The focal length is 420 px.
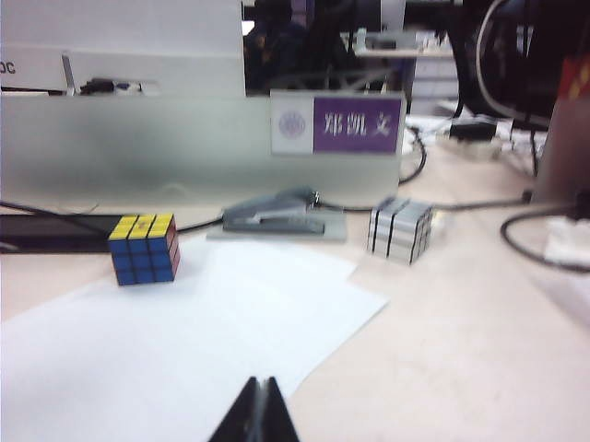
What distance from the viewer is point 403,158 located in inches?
33.55

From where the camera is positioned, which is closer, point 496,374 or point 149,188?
point 496,374

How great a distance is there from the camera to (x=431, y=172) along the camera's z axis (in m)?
0.778

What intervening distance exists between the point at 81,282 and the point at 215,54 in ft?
1.356

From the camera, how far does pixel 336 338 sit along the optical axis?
1.206ft

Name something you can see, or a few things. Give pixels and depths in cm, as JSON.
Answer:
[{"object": "grey stapler", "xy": [277, 215], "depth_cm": 54.5}, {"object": "silver cube", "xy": [401, 230], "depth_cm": 47.4}, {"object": "colourful cube", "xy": [142, 250], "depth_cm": 42.9}, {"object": "white sheet", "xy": [165, 351], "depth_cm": 35.6}]

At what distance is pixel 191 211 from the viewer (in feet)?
2.046

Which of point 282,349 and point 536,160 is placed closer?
point 282,349

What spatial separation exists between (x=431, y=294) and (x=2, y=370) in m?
0.388

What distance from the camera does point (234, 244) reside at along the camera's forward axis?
0.524m

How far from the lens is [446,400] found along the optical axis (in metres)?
0.307

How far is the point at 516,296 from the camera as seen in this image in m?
0.424

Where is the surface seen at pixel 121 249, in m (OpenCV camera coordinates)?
(-0.182, 0.030, 0.427)

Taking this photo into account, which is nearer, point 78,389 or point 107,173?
point 78,389

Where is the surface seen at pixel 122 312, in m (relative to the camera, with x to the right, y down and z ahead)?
(-0.171, 0.089, 0.404)

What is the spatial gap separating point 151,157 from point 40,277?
0.754ft

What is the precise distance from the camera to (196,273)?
465 mm

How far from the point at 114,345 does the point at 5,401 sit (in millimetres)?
83
